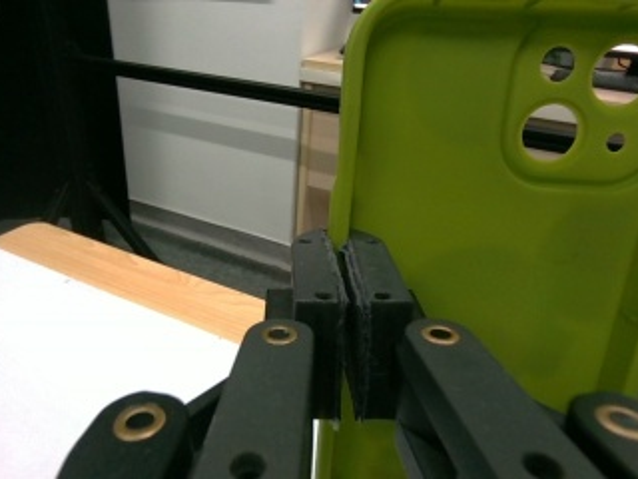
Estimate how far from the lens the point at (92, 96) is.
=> around 135.1 centimetres
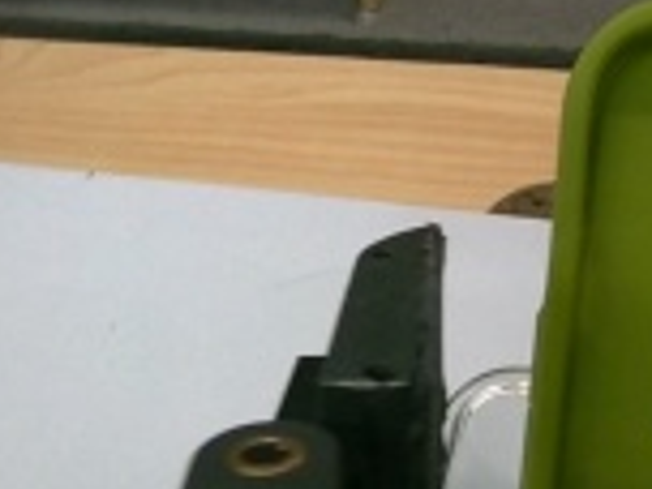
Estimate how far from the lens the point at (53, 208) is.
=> around 30.3 centimetres
